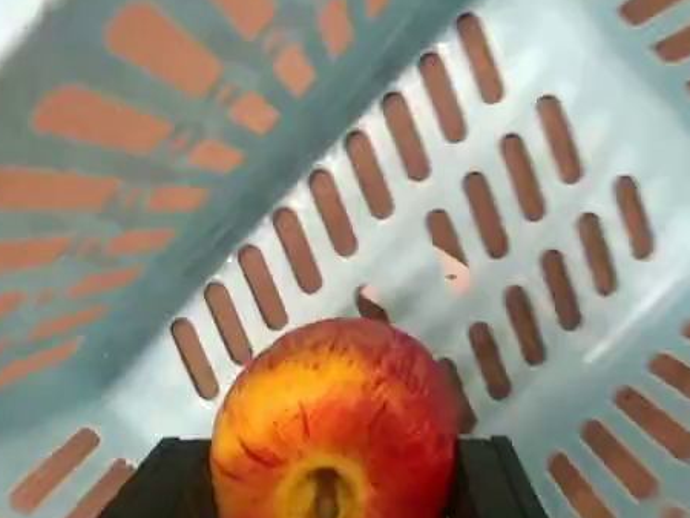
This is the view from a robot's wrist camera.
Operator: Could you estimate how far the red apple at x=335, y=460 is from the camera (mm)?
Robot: 118 millimeters.
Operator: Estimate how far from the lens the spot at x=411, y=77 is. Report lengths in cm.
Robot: About 24.2 centimeters from the camera.
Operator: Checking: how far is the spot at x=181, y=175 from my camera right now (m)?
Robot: It's roughly 0.184 meters from the lens.
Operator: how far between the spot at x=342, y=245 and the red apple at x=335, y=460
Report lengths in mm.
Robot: The distance is about 141 millimeters.
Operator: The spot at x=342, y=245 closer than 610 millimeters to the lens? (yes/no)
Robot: yes
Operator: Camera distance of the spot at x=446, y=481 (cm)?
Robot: Around 12.7 centimeters.
